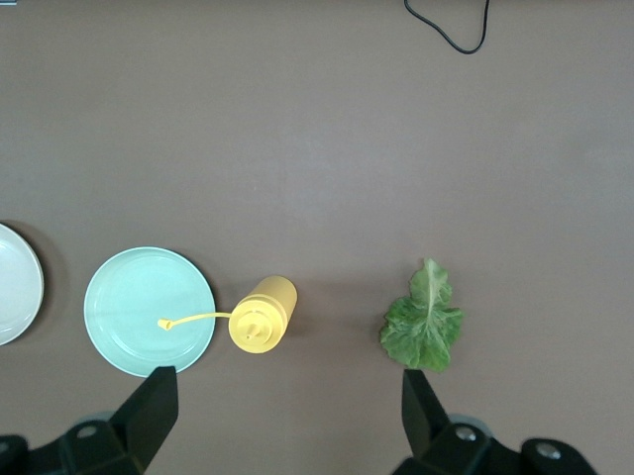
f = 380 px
If the robot exchanged the positions of the yellow squeeze bottle @ column 261, row 315 and the green lettuce leaf, would the yellow squeeze bottle @ column 261, row 315 appear on the left or right of the green lettuce leaf? Answer: Right
If this photo were printed on thin paper and viewed from the printed side, on which side would the green lettuce leaf be: right or left? Answer: Right
